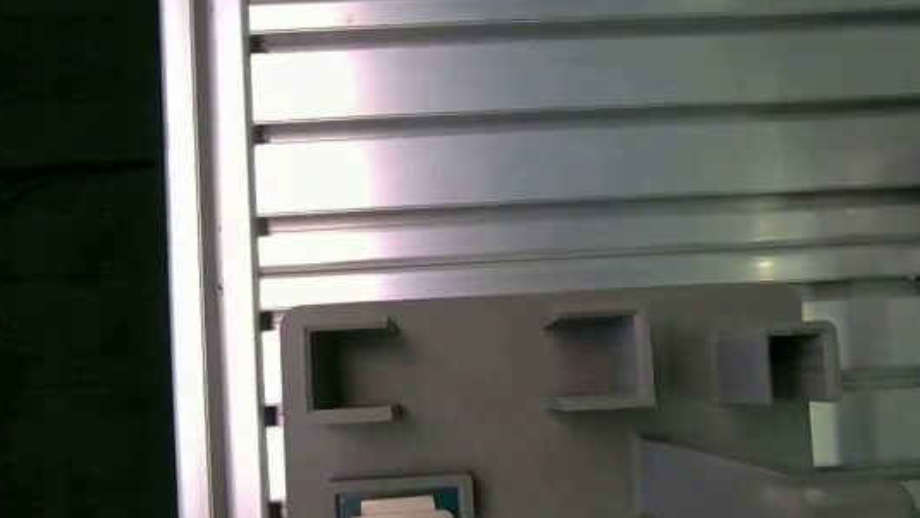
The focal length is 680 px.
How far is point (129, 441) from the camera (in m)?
1.112
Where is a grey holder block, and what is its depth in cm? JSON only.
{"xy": [760, 363], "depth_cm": 24.4}
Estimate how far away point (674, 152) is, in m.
0.293
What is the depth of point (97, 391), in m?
1.116
